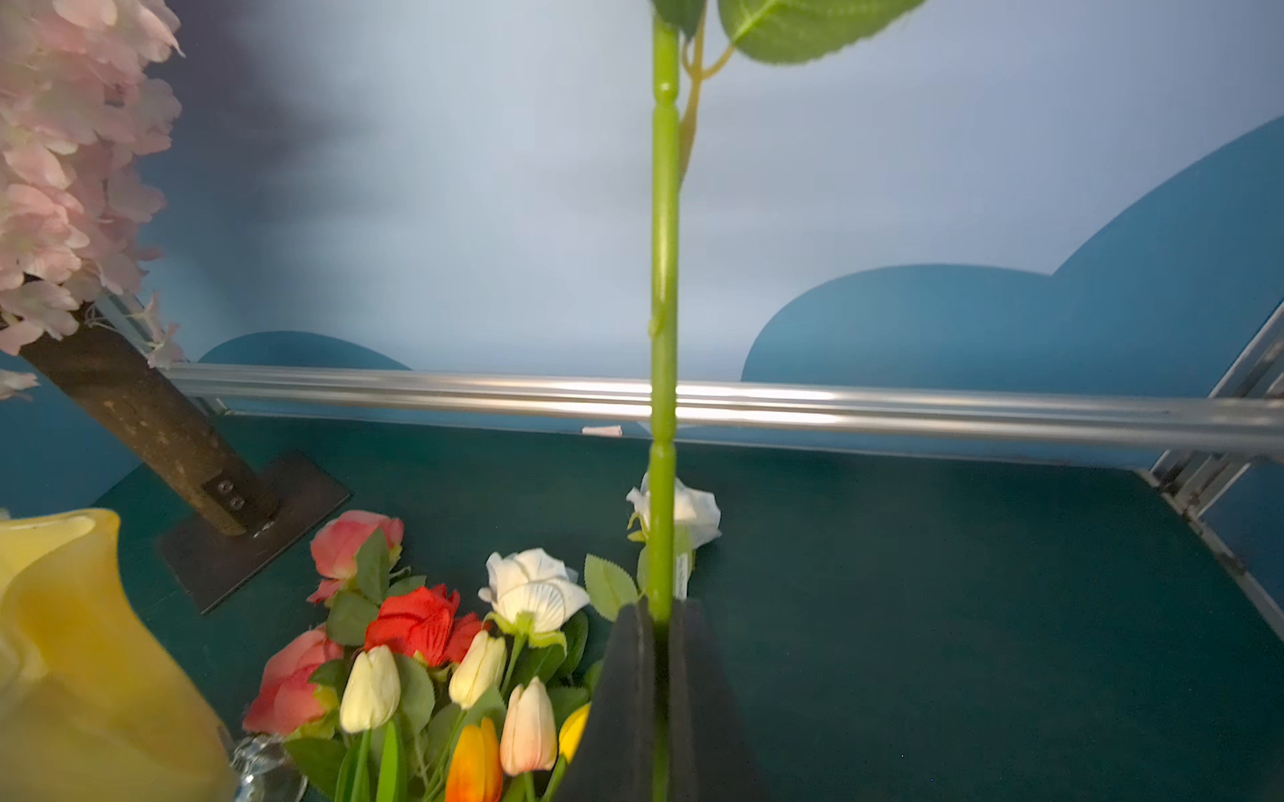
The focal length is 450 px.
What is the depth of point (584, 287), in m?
0.446
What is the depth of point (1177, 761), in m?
0.283
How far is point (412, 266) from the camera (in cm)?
47.3
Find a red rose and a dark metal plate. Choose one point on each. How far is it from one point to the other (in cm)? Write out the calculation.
Red rose: at (416, 625), depth ≈ 33.8 cm
Dark metal plate: at (211, 561), depth ≈ 47.0 cm
Gap in the image plane ≈ 28.1 cm
Depth gap = 47.0 - 33.8 = 13.2 cm
Straight-line distance = sqrt(gap in the image plane^2 + depth gap^2) = sqrt(28.1^2 + 13.2^2) = 31.0 cm
